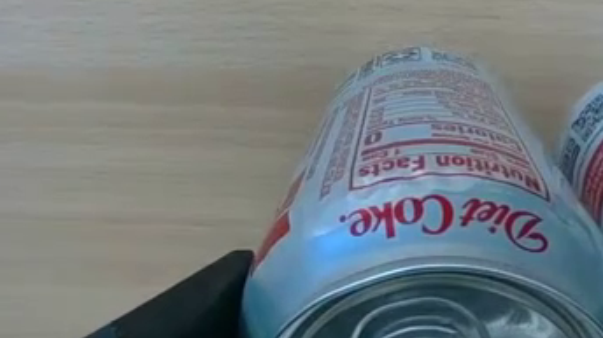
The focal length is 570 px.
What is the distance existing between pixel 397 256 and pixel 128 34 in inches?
5.94

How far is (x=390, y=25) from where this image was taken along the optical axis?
7.39 inches

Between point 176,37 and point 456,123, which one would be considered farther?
point 176,37

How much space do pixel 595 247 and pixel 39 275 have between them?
0.713ft

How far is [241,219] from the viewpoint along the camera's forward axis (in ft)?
0.72

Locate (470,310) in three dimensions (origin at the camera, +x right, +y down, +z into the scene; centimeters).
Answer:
(2.3, 1.9, 7.4)

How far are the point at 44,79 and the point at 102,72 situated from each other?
0.02 meters

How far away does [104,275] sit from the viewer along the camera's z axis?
0.24 meters

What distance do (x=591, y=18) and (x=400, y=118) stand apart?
118 millimetres

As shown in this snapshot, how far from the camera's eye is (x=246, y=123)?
20.5cm

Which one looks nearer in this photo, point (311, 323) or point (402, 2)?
point (311, 323)

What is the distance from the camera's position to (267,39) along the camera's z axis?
19.4 cm

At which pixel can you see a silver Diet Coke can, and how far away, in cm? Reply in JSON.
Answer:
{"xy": [432, 309], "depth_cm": 7.5}

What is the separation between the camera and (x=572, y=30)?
0.600 ft

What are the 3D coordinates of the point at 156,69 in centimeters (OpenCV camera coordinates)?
(-4.7, -3.3, 20.1)

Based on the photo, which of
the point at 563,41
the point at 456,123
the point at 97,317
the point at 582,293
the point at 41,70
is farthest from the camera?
the point at 97,317

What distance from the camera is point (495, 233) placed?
0.07 metres

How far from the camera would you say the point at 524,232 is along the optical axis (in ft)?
0.25
